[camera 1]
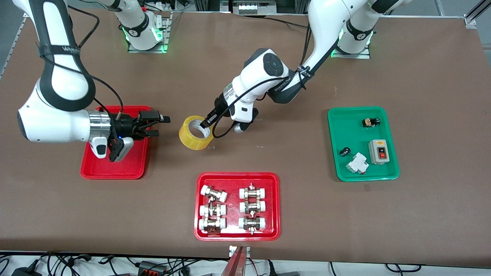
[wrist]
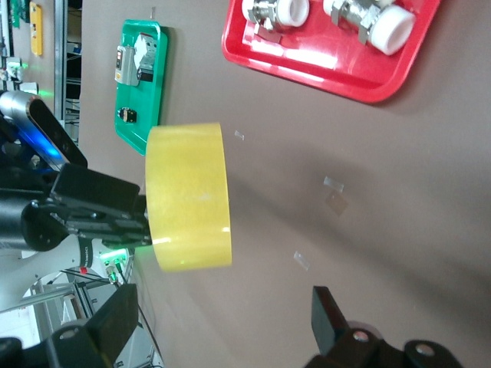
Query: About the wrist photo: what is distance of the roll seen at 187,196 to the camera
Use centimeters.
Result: About 21.9 centimetres
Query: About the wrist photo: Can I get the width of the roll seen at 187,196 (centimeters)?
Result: About 6.0 centimetres
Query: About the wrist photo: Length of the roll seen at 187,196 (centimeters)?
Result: About 11.9 centimetres
